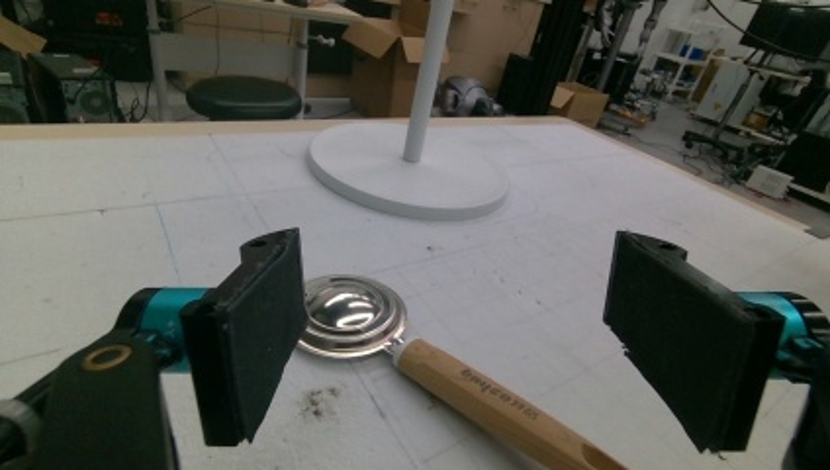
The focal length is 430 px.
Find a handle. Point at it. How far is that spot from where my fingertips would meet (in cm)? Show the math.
Where the fingertips would meet: at (451, 263), depth ~ 11.4 cm
Handle: at (490, 394), depth ~ 19.7 cm
Forward = object depth - fingertip depth = 19.7 - 11.4 = 8.3 cm
Right of the fingertips ~ 2.5 cm
Down from the fingertips ~ 6.7 cm
Total distance = sqrt(forward**2 + right**2 + down**2) = sqrt(8.3**2 + 2.5**2 + 6.7**2) = 11.0 cm
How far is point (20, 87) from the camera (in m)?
1.200
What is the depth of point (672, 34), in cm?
410.3
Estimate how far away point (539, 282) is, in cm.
31.9
